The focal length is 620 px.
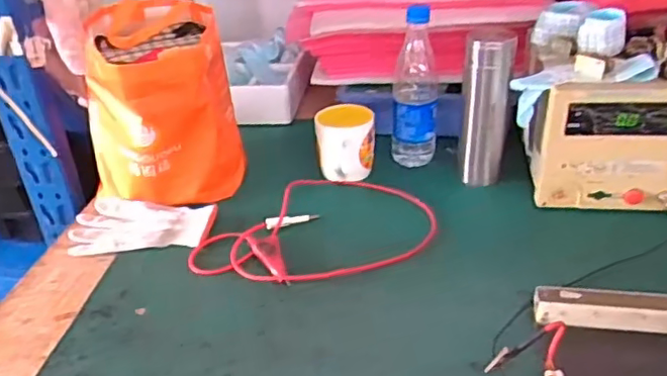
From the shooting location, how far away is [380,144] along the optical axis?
0.965 metres

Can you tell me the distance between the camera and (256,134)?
1.052m

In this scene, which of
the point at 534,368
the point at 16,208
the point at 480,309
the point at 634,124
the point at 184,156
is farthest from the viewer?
the point at 16,208

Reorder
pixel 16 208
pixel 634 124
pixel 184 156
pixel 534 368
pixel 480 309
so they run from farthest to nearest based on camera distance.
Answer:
pixel 16 208, pixel 184 156, pixel 634 124, pixel 480 309, pixel 534 368

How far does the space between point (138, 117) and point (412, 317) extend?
0.406 m

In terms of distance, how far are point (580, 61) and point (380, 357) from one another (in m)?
0.428

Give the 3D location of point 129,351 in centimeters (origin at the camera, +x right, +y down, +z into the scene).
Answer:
(-20.9, 16.8, 61.5)

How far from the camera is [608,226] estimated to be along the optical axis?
78.6 centimetres

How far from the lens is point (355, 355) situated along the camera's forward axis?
2.046ft

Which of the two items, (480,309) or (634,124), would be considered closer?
(480,309)

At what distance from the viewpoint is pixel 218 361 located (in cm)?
60.2

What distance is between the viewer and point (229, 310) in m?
0.663

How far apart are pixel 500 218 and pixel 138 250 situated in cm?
47.9

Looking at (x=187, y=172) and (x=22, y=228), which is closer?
(x=187, y=172)

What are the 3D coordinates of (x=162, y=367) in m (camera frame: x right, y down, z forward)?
(-0.170, 0.179, 0.597)

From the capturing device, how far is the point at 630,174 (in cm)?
78.3

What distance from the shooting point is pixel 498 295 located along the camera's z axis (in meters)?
0.688

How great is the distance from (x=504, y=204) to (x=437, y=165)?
0.123 m

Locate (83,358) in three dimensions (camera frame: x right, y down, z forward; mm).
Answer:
(-256, 174, 610)

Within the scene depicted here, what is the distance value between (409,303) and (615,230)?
0.289m

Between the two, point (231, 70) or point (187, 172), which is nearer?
point (187, 172)

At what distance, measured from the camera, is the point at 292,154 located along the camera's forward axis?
1053 millimetres

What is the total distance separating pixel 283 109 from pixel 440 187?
0.309 m
